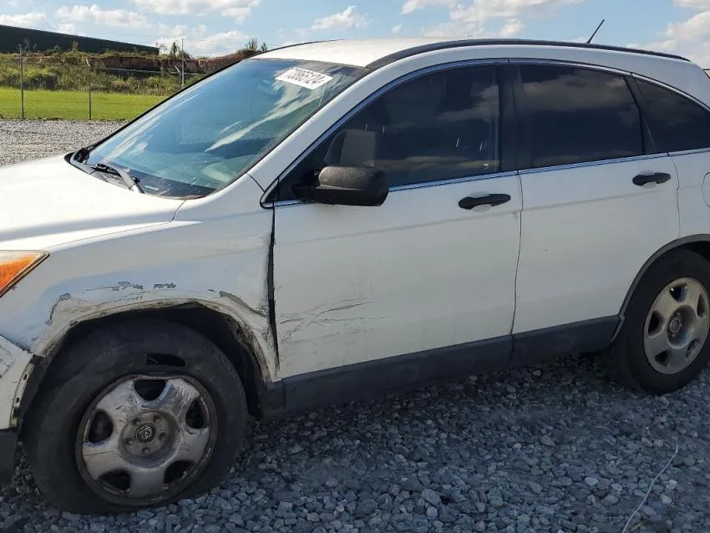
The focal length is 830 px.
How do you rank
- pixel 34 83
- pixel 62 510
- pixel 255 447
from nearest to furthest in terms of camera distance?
pixel 62 510
pixel 255 447
pixel 34 83

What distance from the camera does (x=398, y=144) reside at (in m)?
3.68

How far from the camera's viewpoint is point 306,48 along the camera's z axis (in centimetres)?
444

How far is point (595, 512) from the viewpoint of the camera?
350 centimetres

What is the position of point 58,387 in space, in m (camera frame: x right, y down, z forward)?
(-1.07, 0.44, 2.99)

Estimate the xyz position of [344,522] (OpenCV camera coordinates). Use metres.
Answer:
(-0.04, 1.01, 3.32)

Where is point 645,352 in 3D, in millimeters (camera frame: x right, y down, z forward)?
(1568, 462, 4594)

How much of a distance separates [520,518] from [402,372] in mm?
789

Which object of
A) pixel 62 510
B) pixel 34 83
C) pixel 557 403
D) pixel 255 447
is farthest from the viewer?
pixel 34 83

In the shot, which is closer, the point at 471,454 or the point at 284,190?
the point at 284,190

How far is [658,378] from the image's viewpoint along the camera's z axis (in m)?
4.68

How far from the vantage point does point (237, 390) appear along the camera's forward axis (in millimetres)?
3339

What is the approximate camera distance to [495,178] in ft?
12.7

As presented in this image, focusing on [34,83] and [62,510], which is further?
[34,83]

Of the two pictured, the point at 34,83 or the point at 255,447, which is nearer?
the point at 255,447

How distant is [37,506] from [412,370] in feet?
5.49

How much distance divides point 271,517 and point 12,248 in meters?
1.44

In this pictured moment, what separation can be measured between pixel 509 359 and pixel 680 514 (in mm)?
1002

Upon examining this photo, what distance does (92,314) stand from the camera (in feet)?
9.84

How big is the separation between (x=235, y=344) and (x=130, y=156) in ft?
3.78

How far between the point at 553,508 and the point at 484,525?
35cm

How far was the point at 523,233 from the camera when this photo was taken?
13.0 feet

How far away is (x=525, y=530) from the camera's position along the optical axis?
332 centimetres
